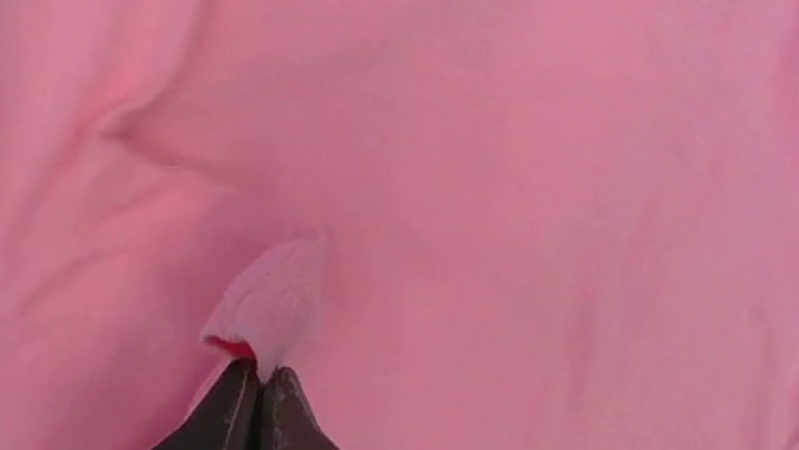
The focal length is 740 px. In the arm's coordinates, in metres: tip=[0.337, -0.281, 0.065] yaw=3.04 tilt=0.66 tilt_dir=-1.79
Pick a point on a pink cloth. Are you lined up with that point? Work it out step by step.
Pink cloth: pixel (509, 81)
Going straight down, the gripper lands at: (252, 315)
Gap right in the image ~ 0.069 m
Gap up in the image ~ 0.062 m
Image right, in the arm's axes = (cos(yaw), sin(yaw)) = (cos(3.04), sin(3.04)) = (-0.995, 0.101)
Image up, in the arm's axes = (-sin(yaw), cos(yaw)) = (-0.101, -0.995)
Move = gap right * image right + gap up * image up = 0.069 * (-0.995, 0.101) + 0.062 * (-0.101, -0.995) = (-0.075, -0.055) m
Goal = tip + move = (0.337, -0.281) + (-0.075, -0.055) = (0.262, -0.336) m
Length of the move = sqrt((-0.075)**2 + (-0.055)**2) = 0.093 m
Lined up (within 0.02 m)? 0.093 >= 0.02, so no
